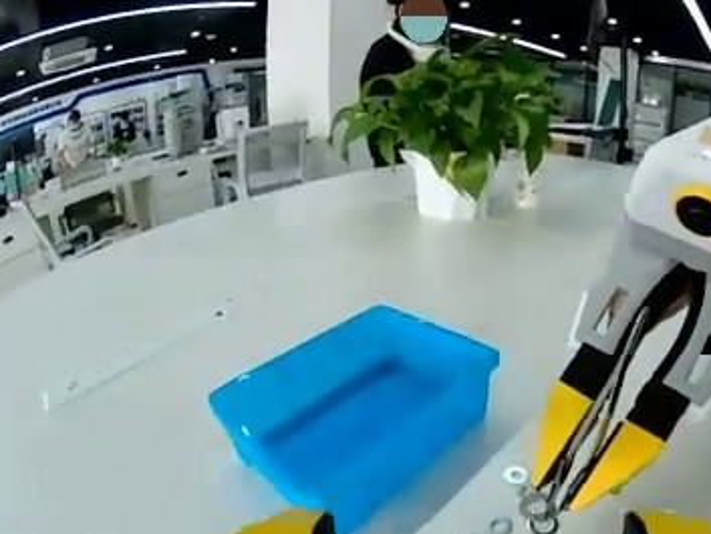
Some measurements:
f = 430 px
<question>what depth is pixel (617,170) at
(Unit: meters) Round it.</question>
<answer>1.35</answer>
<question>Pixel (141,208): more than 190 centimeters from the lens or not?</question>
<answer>yes</answer>
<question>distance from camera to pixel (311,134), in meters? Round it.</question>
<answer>3.27</answer>
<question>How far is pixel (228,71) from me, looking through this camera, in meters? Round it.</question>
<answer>5.49</answer>
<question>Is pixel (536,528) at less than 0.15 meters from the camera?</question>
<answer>no</answer>
